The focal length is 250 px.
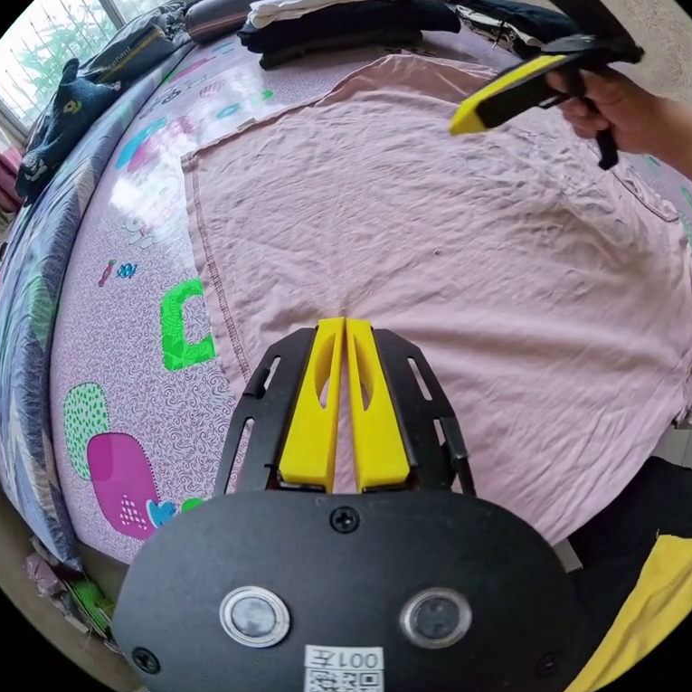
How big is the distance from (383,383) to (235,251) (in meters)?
0.165

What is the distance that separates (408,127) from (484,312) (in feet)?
0.661

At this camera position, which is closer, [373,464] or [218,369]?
[373,464]

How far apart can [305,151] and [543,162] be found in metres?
0.242

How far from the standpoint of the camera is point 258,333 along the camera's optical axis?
167 mm

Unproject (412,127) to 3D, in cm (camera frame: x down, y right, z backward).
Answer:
(-21.4, 6.5, -18.5)

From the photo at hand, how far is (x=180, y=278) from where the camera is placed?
18.9 cm

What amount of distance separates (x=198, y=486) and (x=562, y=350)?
0.908 ft

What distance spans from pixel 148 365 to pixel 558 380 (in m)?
0.314

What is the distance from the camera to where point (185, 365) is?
0.564ft

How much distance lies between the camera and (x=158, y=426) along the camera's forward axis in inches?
6.56

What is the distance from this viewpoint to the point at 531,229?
15.2 centimetres

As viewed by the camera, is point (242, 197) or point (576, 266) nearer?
point (576, 266)

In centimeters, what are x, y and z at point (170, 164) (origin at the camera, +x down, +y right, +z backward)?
(-23.7, -24.2, -23.5)

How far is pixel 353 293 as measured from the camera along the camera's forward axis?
0.534 ft

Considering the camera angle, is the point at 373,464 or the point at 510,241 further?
the point at 510,241

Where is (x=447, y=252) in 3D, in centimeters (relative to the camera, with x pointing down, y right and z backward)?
(-6.4, 7.1, -15.9)

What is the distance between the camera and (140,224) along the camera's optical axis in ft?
0.718

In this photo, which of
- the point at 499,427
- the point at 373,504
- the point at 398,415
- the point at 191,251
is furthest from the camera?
the point at 191,251

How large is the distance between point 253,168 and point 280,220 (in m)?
0.086

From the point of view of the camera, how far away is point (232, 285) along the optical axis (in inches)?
6.98

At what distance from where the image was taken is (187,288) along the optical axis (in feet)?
0.609

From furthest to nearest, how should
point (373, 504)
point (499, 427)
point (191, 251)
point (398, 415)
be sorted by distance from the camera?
1. point (191, 251)
2. point (499, 427)
3. point (398, 415)
4. point (373, 504)
